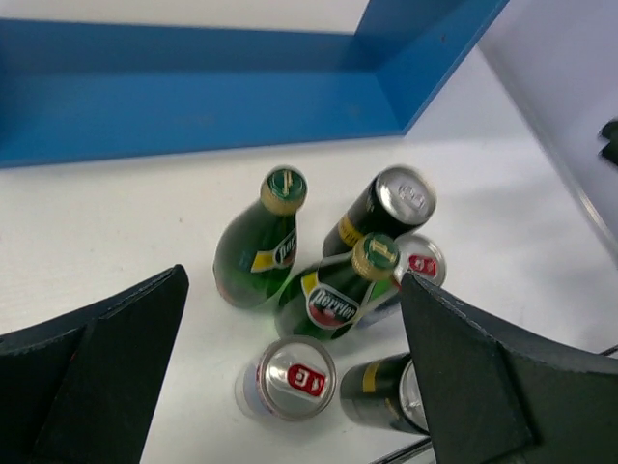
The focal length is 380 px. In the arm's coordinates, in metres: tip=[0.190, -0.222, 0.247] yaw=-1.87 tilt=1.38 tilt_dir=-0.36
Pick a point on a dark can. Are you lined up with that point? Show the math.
Dark can: at (396, 203)
Where the gripper would land if it went straight down: (221, 366)
Error right in the image ≈ 0.107 m
Error up in the image ≈ 0.111 m
Image right, in the arm's axes = (cos(yaw), sin(yaw)) = (cos(-1.87), sin(-1.87)) = (-0.295, -0.956)
Image up, in the arm's axes = (-sin(yaw), cos(yaw)) = (0.956, -0.295)
Move = error right × image right + error up × image up = 0.107 × (-0.295, -0.956) + 0.111 × (0.956, -0.295) = (0.075, -0.135) m
Goal = tip + move = (0.190, -0.222) + (0.075, -0.135) = (0.265, -0.357) m
Length of the move = √(0.075² + (-0.135)²) = 0.154 m
Lined up (within 0.02 m)? 0.154 ≥ 0.02, so no
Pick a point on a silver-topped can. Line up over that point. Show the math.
Silver-topped can: at (288, 382)
Where the gripper would land if it went straight down: (221, 366)
Error right in the image ≈ 0.029 m
Error up in the image ≈ -0.026 m
Image right, in the arm's axes = (cos(yaw), sin(yaw)) = (cos(-1.87), sin(-1.87)) = (-0.295, -0.956)
Image up, in the arm's axes = (-sin(yaw), cos(yaw)) = (0.956, -0.295)
Move = error right × image right + error up × image up = 0.029 × (-0.295, -0.956) + (-0.026) × (0.956, -0.295) = (-0.033, -0.020) m
Goal = tip + move = (0.190, -0.222) + (-0.033, -0.020) = (0.157, -0.242) m
Length of the move = √((-0.033)² + (-0.020)²) = 0.039 m
Lined up before moving (within 0.02 m)? 0.039 ≥ 0.02, so no
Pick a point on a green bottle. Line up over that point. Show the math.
Green bottle: at (256, 248)
Where the gripper would land if it went straight down: (221, 366)
Error right in the image ≈ 0.002 m
Error up in the image ≈ 0.064 m
Image right, in the arm's axes = (cos(yaw), sin(yaw)) = (cos(-1.87), sin(-1.87)) = (-0.295, -0.956)
Image up, in the arm's axes = (-sin(yaw), cos(yaw)) = (0.956, -0.295)
Move = error right × image right + error up × image up = 0.002 × (-0.295, -0.956) + 0.064 × (0.956, -0.295) = (0.061, -0.021) m
Goal = tip + move = (0.190, -0.222) + (0.061, -0.021) = (0.251, -0.243) m
Length of the move = √(0.061² + (-0.021)²) = 0.065 m
Lined up before moving (within 0.02 m)? 0.065 ≥ 0.02, so no
